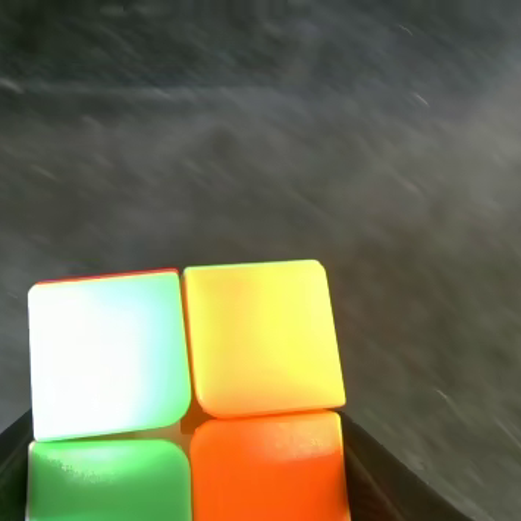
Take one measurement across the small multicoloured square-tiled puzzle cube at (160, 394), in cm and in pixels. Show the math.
True size ~ 5.2 cm
Opposite edges: (33, 394), (344, 394)
Size in the image = 344 - 33 = 311 px
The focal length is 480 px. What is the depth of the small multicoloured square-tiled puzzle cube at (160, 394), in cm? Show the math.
Depth = focal length * true size / size in the image = 480 * 5.2 / 311 = 8.0 cm
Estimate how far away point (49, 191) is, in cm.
19.5
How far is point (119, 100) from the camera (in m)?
0.212
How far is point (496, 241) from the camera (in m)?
0.212
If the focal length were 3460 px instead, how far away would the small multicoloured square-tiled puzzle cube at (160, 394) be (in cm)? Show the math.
Depth = focal length * true size / size in the image = 3460 * 5.2 / 311 = 57.9 cm
